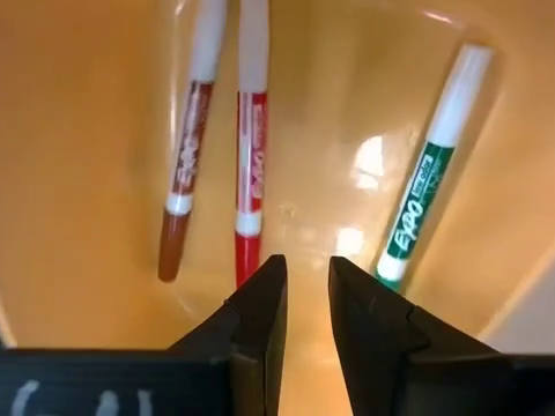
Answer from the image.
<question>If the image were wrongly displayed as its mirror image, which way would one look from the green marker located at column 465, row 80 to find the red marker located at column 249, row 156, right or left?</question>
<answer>Right.</answer>
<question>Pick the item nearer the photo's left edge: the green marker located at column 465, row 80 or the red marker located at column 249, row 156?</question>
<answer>The red marker.</answer>
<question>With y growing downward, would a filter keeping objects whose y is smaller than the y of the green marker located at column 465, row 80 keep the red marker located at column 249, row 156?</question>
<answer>No.</answer>
